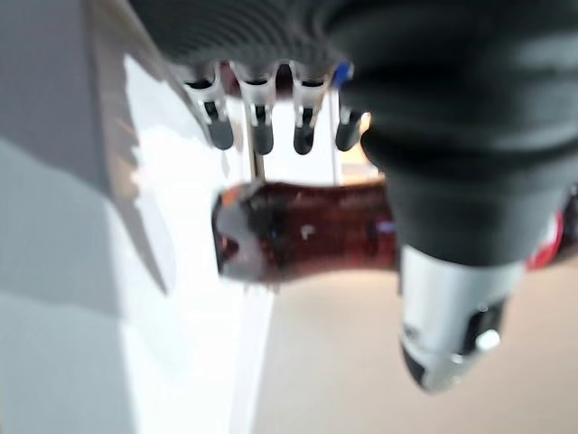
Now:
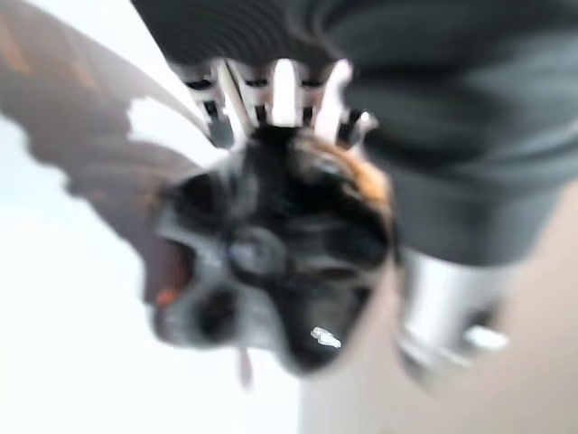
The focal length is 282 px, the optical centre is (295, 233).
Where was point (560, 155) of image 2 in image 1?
on the gripper
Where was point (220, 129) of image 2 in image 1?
on the gripper
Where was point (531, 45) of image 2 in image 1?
on the gripper
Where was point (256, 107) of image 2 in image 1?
on the gripper
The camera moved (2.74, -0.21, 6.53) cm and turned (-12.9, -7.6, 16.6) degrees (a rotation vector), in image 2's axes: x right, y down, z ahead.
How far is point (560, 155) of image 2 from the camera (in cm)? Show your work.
In image 1: it moves with the camera, so can't triangulate
Depth by eye ≈ 5.0 cm
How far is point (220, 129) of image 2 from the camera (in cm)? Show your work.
In image 1: it moves with the camera, so can't triangulate
Depth by eye ≈ 12.7 cm
